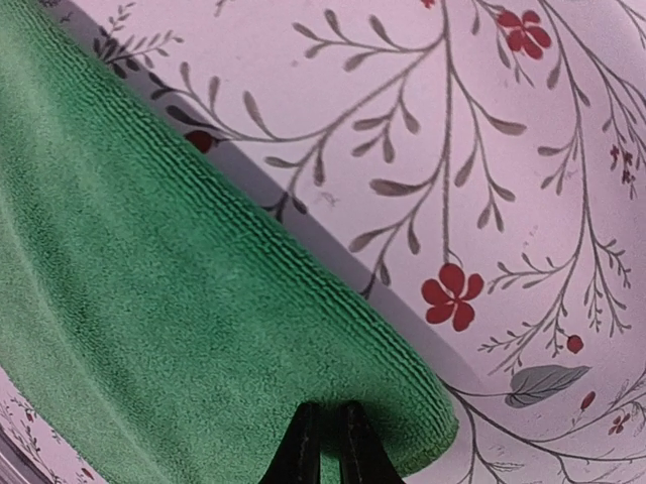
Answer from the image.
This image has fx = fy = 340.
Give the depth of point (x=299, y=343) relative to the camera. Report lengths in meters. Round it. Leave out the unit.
0.09
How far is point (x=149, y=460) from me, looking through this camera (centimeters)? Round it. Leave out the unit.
10
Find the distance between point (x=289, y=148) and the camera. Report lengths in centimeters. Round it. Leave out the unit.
8
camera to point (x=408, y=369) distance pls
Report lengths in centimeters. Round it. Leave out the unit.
9
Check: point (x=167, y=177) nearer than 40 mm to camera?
no
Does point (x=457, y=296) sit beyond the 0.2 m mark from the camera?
no
